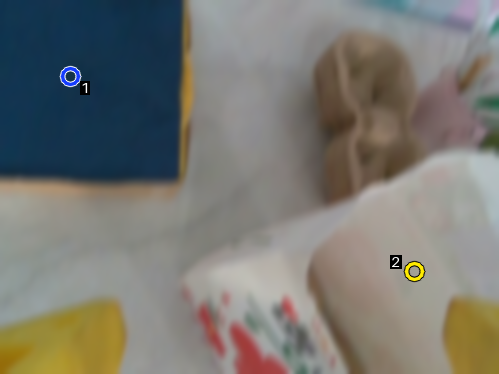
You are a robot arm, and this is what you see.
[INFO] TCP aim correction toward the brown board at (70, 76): 19 centimeters left, 0 centimeters up
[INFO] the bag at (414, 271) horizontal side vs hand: right
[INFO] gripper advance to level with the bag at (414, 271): 14 centimeters
